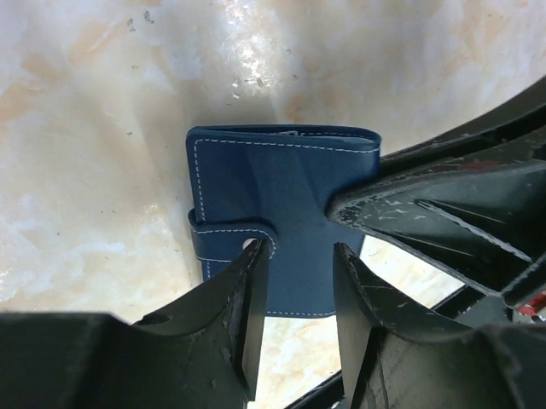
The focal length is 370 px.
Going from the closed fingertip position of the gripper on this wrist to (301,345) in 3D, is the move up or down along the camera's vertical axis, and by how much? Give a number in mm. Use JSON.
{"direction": "down", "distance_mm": 78}

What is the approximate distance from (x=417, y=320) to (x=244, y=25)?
137 millimetres

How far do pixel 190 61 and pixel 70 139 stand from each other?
2.21 inches

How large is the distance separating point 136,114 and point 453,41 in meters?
0.177

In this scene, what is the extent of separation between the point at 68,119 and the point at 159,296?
9.4 centimetres

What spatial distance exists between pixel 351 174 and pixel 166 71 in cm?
8.5

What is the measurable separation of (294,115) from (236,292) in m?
0.113

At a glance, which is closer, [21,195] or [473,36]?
[21,195]

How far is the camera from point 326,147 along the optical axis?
0.140 m

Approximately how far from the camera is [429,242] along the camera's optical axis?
15.4 cm

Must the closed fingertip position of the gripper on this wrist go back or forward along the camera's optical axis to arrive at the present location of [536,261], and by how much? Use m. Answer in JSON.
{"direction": "back", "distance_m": 0.018}

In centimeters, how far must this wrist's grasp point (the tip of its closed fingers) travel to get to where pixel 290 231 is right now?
1.6

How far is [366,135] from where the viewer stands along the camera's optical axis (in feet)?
0.451

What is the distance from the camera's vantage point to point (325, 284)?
7.09 inches

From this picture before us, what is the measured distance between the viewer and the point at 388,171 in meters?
0.148

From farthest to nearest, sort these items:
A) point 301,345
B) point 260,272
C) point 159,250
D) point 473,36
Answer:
1. point 301,345
2. point 473,36
3. point 159,250
4. point 260,272

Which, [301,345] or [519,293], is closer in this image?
[519,293]

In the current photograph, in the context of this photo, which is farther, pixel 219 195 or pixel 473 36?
pixel 473 36

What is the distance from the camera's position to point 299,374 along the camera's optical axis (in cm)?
26.5

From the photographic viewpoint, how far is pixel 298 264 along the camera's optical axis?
173 mm

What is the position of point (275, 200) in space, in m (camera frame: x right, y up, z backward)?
(0.001, 0.002, -0.156)

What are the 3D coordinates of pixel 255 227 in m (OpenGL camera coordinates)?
(-0.007, -0.010, -0.161)

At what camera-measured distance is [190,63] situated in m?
0.154

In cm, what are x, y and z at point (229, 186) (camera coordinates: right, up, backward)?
(-1.8, 0.8, -15.5)

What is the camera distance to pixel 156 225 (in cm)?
17.6

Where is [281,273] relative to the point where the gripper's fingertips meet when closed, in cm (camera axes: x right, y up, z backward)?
(-0.6, -1.3, -2.7)

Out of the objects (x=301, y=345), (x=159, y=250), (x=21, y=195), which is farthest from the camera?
(x=301, y=345)
